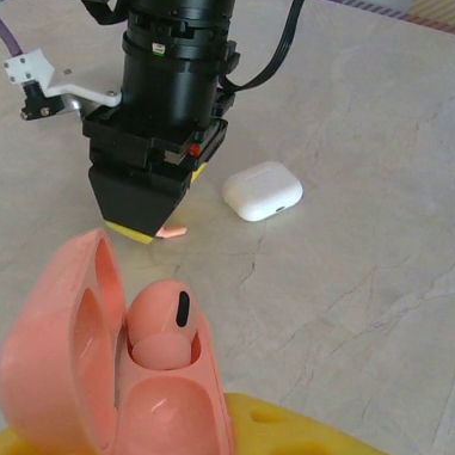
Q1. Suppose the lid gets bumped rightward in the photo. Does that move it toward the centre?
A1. yes

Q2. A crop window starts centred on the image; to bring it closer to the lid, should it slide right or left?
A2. left

